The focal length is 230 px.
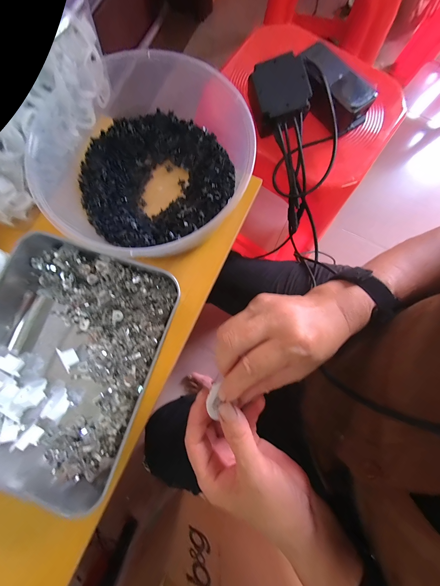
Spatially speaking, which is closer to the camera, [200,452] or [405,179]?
[200,452]

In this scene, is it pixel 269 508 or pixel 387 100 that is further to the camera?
pixel 387 100

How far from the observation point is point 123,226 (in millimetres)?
285

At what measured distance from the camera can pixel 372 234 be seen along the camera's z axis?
1210 millimetres

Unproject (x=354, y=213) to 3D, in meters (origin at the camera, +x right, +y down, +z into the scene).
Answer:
(0.706, -0.416, 1.186)

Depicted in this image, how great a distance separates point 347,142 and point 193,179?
270 mm

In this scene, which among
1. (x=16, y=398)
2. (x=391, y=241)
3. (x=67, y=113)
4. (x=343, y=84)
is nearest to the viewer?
(x=16, y=398)

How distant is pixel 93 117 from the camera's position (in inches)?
12.80

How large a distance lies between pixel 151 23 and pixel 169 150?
114.7 cm

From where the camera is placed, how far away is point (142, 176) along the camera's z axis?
1.033 ft

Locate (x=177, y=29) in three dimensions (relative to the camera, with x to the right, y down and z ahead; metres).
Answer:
(-0.187, -1.169, 1.001)

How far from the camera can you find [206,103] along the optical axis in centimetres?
29.1

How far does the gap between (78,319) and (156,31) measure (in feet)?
4.298

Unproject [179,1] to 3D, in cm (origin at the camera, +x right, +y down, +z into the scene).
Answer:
(-17.9, -130.6, 101.1)

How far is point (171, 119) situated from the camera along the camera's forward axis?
31.0cm

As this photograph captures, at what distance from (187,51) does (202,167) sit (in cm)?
120.0

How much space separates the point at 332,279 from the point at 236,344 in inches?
5.25

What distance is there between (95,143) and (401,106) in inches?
19.55

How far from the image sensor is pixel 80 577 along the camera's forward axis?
0.684m

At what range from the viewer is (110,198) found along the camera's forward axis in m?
0.295

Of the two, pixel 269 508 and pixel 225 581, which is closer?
pixel 269 508

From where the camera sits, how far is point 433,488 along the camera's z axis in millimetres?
140

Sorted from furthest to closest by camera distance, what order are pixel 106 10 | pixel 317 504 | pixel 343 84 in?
pixel 106 10 → pixel 343 84 → pixel 317 504
